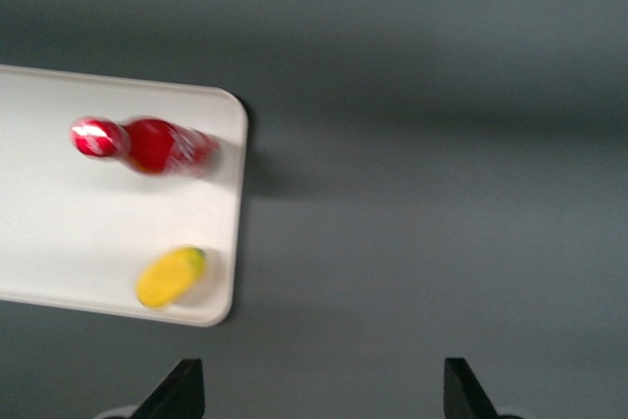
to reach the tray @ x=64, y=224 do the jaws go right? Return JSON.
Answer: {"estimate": false}
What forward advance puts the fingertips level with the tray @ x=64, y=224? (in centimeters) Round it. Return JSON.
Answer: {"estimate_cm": 32}
